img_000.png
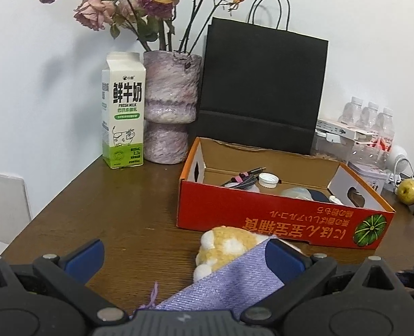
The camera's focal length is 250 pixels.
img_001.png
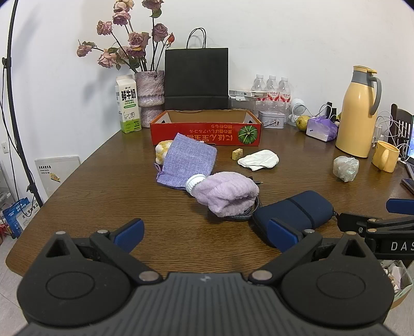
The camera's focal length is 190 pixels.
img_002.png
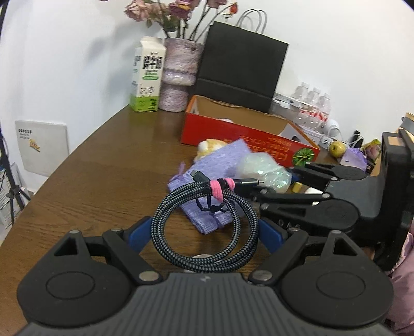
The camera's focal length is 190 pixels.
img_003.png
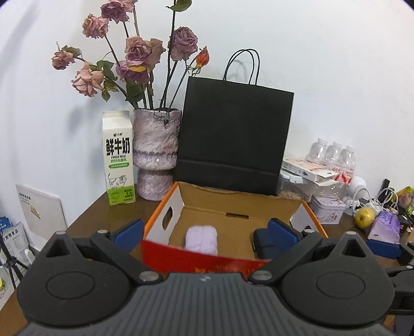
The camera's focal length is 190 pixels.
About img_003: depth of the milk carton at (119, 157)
About 42.3 cm from the camera.

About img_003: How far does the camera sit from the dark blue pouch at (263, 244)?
Maybe 34.0 cm.

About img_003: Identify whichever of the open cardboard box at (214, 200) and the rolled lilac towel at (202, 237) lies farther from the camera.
The open cardboard box is the more distant one.

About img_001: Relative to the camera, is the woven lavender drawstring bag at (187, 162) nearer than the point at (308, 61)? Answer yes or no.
Yes.

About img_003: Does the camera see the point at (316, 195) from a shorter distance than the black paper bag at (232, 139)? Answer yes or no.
No.

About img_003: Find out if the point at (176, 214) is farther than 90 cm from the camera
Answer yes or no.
No.

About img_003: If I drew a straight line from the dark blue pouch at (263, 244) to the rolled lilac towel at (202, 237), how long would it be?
approx 12.2 cm

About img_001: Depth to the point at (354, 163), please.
Around 34.0 cm.

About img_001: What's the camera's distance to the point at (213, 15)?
The point at (213, 15) sits about 64.5 cm away.

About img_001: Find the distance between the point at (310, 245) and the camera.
About 7.5 cm.

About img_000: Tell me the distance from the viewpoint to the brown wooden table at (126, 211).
Roughly 35.0 cm from the viewpoint.

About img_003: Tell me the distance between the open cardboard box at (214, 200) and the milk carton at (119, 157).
Roughly 25.3 cm in a straight line.

